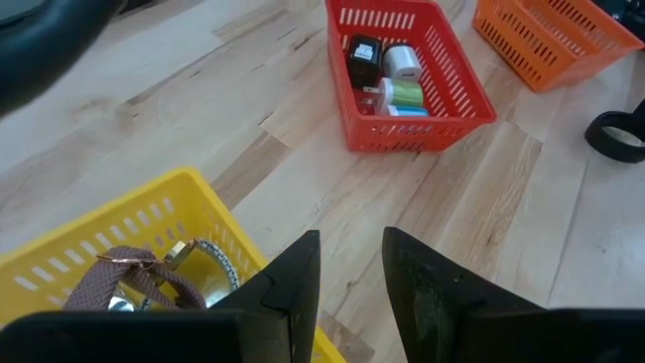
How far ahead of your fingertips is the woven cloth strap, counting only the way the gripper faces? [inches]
0.3 inches.
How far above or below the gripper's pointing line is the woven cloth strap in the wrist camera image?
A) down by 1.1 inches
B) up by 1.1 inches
A
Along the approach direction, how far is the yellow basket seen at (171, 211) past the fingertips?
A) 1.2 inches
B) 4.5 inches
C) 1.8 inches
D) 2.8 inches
D
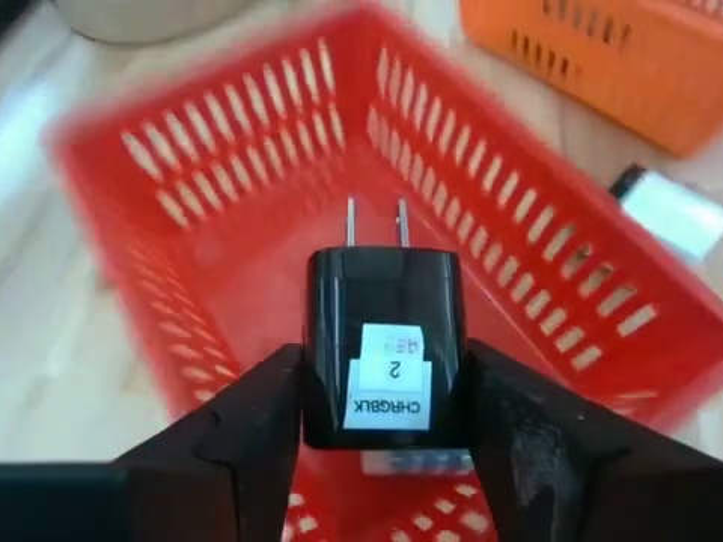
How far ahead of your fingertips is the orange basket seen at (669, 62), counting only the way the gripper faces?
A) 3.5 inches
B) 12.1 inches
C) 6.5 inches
A
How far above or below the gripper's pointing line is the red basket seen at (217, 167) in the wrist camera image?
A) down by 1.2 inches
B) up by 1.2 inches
B
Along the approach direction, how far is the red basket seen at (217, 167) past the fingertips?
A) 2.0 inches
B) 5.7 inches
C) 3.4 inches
C
